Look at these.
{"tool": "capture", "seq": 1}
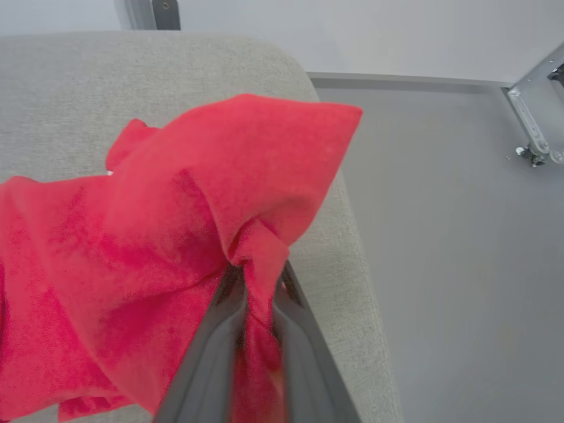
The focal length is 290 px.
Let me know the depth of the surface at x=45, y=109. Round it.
23 centimetres
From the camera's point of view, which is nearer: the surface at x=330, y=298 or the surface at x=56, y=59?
the surface at x=330, y=298
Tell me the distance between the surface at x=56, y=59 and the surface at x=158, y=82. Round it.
10 centimetres
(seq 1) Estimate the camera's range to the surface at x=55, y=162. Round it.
21 centimetres
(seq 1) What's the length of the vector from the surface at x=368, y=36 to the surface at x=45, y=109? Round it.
73 centimetres
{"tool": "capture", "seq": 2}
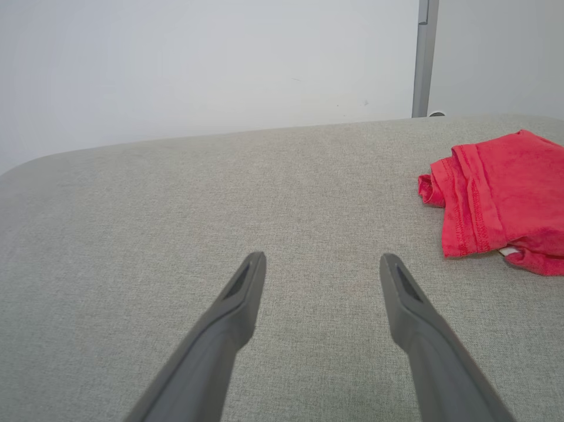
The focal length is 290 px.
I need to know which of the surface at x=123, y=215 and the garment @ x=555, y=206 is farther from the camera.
the surface at x=123, y=215
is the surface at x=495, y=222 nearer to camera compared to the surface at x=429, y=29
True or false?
true
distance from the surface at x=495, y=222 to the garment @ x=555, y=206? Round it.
5 centimetres
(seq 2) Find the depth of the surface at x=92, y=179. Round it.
49 centimetres
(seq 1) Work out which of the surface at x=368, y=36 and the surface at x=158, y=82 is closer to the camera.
the surface at x=158, y=82
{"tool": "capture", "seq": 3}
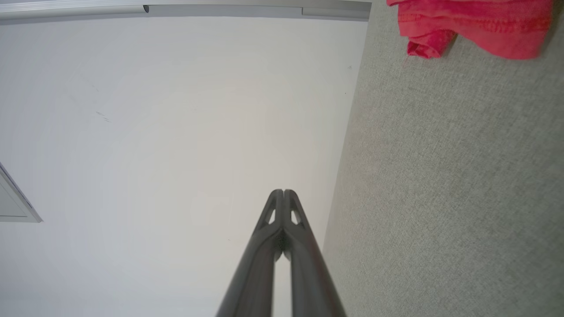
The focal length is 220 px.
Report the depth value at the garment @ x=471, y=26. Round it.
13 centimetres
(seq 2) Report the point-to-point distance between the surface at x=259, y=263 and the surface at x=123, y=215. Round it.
34 centimetres
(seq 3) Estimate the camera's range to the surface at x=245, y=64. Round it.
50 centimetres
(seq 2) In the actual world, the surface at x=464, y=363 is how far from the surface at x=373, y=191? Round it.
26 centimetres
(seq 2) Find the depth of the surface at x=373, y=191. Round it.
31 centimetres
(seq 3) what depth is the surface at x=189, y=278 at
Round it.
75 centimetres
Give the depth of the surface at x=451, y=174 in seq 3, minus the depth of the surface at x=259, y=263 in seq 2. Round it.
6 centimetres
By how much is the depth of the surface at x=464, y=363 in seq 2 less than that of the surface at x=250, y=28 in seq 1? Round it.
54 centimetres
